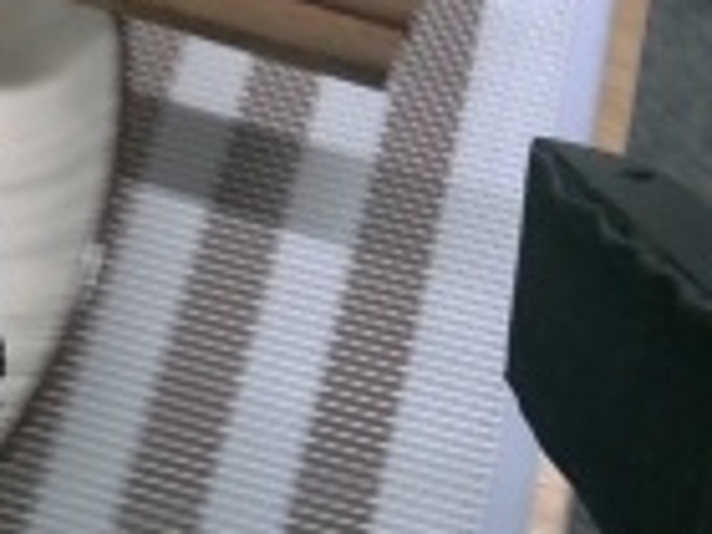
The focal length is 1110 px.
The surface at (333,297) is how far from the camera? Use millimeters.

166 mm

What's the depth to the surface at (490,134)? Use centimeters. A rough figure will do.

18 cm

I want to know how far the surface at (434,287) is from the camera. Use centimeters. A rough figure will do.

17 cm

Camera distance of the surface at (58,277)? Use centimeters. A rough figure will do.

13 cm

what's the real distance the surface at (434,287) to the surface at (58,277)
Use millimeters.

59 mm

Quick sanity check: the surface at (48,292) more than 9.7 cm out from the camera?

yes

